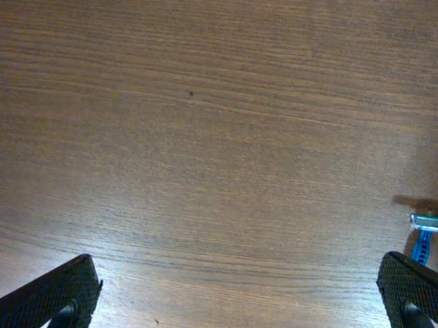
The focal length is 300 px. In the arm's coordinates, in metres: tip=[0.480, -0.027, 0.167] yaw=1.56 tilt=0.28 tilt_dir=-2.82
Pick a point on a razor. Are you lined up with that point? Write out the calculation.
Razor: pixel (431, 227)
Going straight down, the gripper lands at: (258, 164)
Error right in the picture ≈ 0.144 m
Error up in the picture ≈ -0.044 m
Picture right, in the arm's axes = (cos(yaw), sin(yaw)) = (cos(1.56), sin(1.56)) = (0.011, 1.000)
Picture up, in the arm's axes = (-sin(yaw), cos(yaw)) = (-1.000, 0.011)
Move = error right × picture right + error up × picture up = 0.144 × (0.011, 1.000) + (-0.044) × (-1.000, 0.011) = (0.046, 0.144) m
New position = tip + move = (0.480, -0.027) + (0.046, 0.144) = (0.526, 0.117) m
Length of the move = √(0.046² + 0.144²) = 0.151 m
Lined up (within 0.02 m)? 0.151 ≥ 0.02, so no
